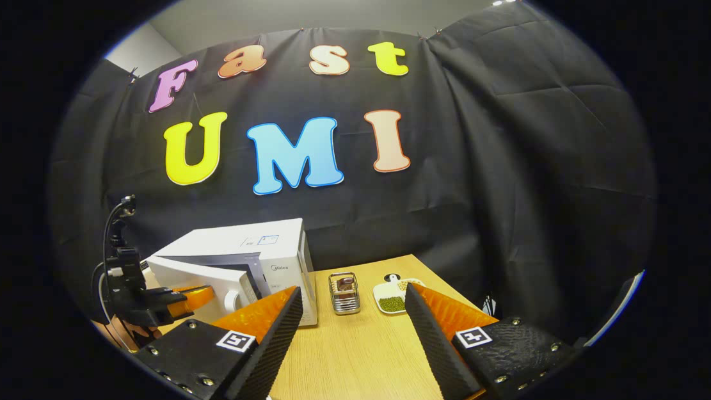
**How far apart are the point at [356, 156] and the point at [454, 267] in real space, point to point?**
That's roughly 27.2 inches.

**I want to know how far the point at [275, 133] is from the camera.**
Close to 28.2 inches.

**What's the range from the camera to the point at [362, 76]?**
That's 30.8 inches.

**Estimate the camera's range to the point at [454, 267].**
About 31.2 inches.

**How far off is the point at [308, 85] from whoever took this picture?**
About 28.9 inches.

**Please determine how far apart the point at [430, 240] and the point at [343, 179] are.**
About 18.7 inches, straight-line.

